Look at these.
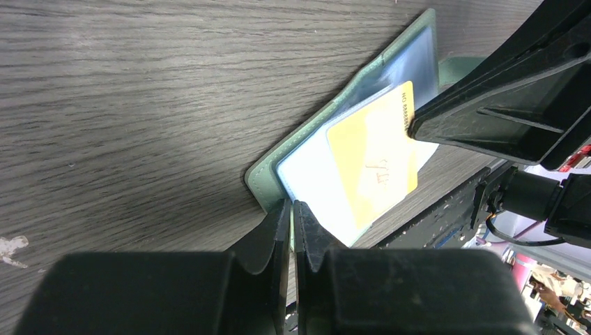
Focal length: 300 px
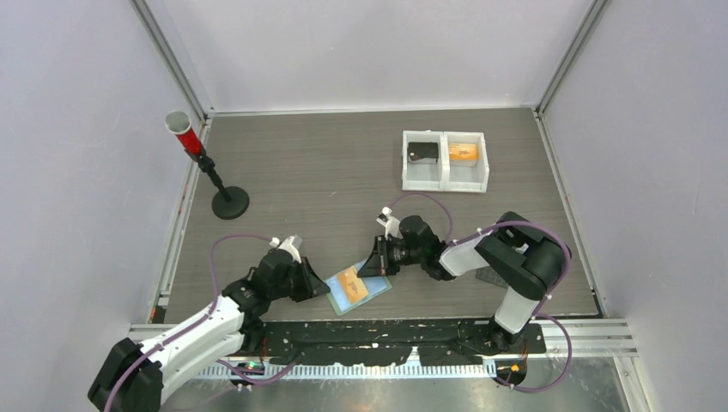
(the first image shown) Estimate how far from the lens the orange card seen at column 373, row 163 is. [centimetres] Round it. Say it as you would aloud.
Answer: eighteen centimetres
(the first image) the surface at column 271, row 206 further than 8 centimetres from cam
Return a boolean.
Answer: true
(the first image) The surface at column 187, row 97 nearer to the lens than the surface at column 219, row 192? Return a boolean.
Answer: true
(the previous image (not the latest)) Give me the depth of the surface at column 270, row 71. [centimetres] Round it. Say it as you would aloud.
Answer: thirteen centimetres
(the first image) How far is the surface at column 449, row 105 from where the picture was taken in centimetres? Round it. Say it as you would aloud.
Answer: sixteen centimetres
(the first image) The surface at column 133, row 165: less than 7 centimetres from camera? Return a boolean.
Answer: false
